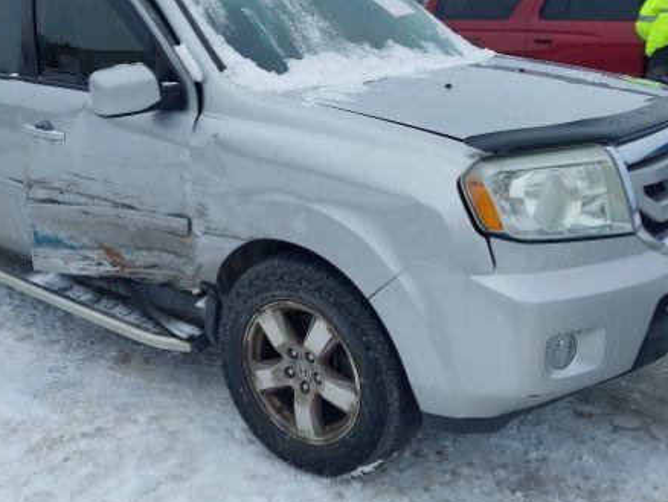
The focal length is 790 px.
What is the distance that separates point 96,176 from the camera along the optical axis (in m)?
3.15

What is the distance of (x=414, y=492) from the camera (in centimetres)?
278

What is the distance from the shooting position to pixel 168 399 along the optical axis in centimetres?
338

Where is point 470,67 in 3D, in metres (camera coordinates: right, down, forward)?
(0.60, -0.81, 3.50)

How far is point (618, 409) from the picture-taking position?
129 inches

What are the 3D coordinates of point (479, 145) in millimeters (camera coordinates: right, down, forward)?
(415, -301, 2272)

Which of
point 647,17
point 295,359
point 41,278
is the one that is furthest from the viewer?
point 647,17

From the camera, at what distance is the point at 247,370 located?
2897 millimetres

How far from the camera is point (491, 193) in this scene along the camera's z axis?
228 centimetres

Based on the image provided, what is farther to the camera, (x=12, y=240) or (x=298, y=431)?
(x=12, y=240)

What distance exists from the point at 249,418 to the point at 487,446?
0.90m

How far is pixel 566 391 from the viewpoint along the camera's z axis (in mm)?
2401

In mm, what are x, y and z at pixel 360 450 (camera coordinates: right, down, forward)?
(87, 658, 2651)

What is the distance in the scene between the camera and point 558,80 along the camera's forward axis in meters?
3.23

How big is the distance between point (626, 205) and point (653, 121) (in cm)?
43

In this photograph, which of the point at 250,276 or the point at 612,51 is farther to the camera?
the point at 612,51

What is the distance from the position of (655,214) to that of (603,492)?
97 cm

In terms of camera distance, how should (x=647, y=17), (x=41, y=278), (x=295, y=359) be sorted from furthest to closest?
(x=647, y=17), (x=41, y=278), (x=295, y=359)

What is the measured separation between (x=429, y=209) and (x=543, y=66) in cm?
171

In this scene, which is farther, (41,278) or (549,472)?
(41,278)

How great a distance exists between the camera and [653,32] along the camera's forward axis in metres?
6.22

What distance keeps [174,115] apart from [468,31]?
5.34 meters

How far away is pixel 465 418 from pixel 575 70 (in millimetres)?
1858
